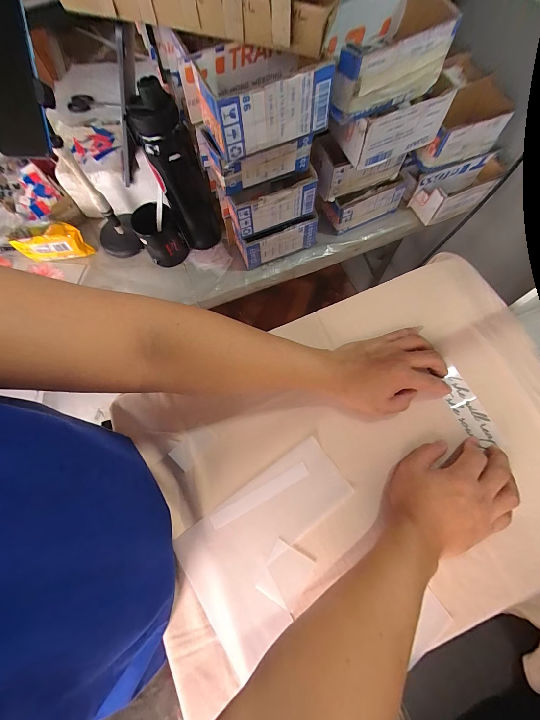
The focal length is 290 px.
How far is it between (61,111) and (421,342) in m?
1.244

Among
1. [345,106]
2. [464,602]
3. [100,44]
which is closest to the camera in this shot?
[464,602]

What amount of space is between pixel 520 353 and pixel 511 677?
1.317ft

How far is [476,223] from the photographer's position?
72.7 centimetres

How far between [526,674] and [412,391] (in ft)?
1.185

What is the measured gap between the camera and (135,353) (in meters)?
0.239

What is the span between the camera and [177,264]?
63.7 cm

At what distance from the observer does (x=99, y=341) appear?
8.65 inches

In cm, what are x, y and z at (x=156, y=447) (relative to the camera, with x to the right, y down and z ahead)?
(-15.3, 11.7, 39.5)

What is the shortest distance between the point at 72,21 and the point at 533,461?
5.760 ft

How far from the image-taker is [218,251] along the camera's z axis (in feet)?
2.108

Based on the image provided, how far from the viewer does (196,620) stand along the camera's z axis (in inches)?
13.06

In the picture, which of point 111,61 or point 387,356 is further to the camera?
point 111,61

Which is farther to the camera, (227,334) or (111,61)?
(111,61)

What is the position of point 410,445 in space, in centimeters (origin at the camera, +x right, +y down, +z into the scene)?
(17.7, 10.7, 37.0)

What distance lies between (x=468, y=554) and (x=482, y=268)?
0.720m

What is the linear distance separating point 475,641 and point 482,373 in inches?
13.81

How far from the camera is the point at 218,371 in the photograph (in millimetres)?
283

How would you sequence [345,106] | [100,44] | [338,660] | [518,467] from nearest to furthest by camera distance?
1. [338,660]
2. [518,467]
3. [345,106]
4. [100,44]

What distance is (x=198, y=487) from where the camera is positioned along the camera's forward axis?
0.362 m

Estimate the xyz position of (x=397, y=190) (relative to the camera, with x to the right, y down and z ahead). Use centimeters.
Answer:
(25.9, -34.5, 60.1)

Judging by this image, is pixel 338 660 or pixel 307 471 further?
pixel 307 471

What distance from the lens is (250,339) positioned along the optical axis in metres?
0.301
